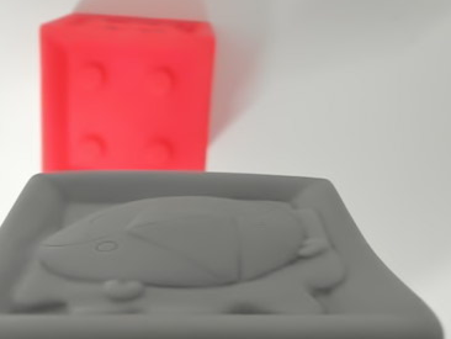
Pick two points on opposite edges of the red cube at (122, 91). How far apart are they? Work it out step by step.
Real size ≈ 5.2 cm
Endpoints: (42, 92), (210, 91)
Size in pixels = sqrt((210 - 42)^2 + (92 - 91)^2) = 168 px
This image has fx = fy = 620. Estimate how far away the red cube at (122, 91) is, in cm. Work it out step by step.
Distance = focal length * real size / size in pixels = 620 * 5.2 / 168 = 19.2 cm
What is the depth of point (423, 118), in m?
0.251
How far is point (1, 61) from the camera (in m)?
0.245
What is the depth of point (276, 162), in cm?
25.7
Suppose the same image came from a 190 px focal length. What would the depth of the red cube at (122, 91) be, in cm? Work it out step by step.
Distance = focal length * real size / size in pixels = 190 * 5.2 / 168 = 5.9 cm
